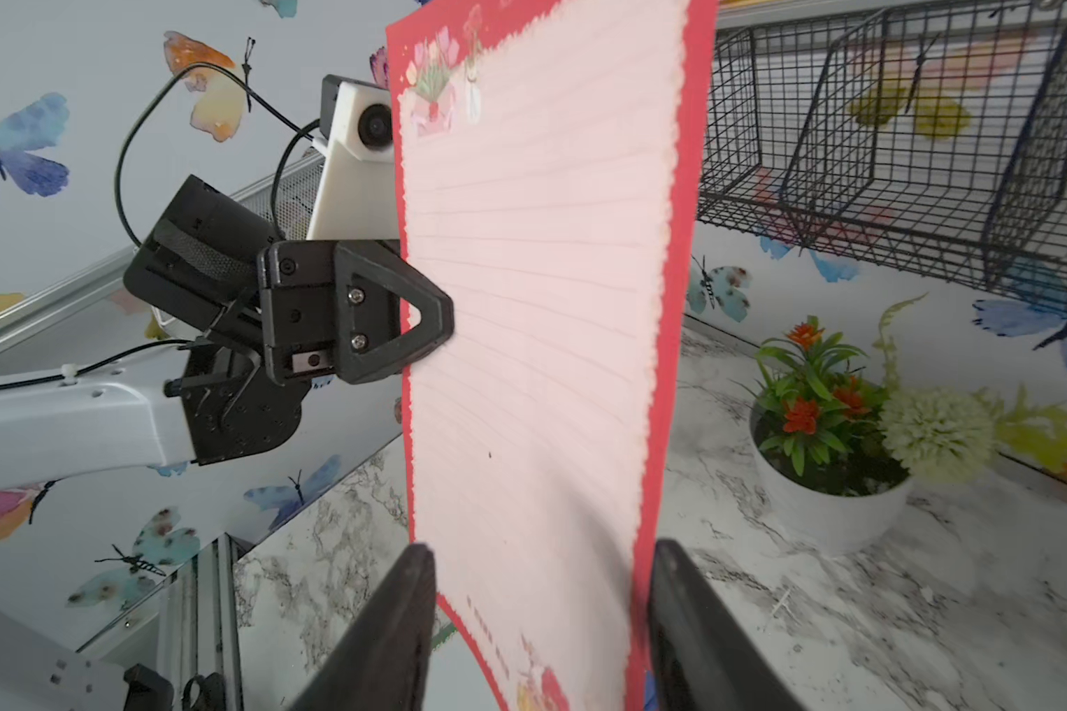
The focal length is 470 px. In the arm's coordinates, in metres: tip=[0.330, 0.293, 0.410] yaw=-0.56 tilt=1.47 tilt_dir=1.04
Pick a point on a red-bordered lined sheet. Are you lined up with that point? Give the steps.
Red-bordered lined sheet: pixel (549, 69)
Going straight down, the gripper lands at: (583, 677)
Offset right in the picture ≈ 0.026 m, after correcting for the viewing angle (in raw pixels, the point is left of the landing spot)
Offset up in the picture ≈ 0.081 m
Picture right, in the arm's axes = (cos(yaw), sin(yaw)) = (cos(-0.56), sin(-0.56)) = (0.847, -0.531)
Picture up, in the arm's axes = (-sin(yaw), cos(yaw)) = (0.531, 0.847)
Move = offset right · picture right + offset up · picture up = 0.026 · (0.847, -0.531) + 0.081 · (0.531, 0.847) = (0.065, 0.055) m
Target = tip + move = (0.330, 0.293) + (0.065, 0.055) = (0.395, 0.348) m
Distance to move = √(0.065² + 0.055²) = 0.085 m
Lined up (within 0.02 m)? 0.085 ≥ 0.02, so no
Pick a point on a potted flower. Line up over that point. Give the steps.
Potted flower: pixel (848, 436)
Going straight down, the gripper lands at: (583, 677)
Offset right in the picture ≈ 0.185 m
Offset up in the picture ≈ 0.208 m
Picture right, in the arm's axes = (cos(yaw), sin(yaw)) = (cos(-0.56), sin(-0.56)) = (0.847, -0.531)
Picture up, in the arm's axes = (-sin(yaw), cos(yaw)) = (0.531, 0.847)
Move = offset right · picture right + offset up · picture up = 0.185 · (0.847, -0.531) + 0.208 · (0.531, 0.847) = (0.267, 0.078) m
Target = tip + move = (0.330, 0.293) + (0.267, 0.078) = (0.597, 0.371) m
Distance to move = √(0.267² + 0.078²) = 0.278 m
Lined up to begin with (within 0.02 m)? 0.278 ≥ 0.02, so no
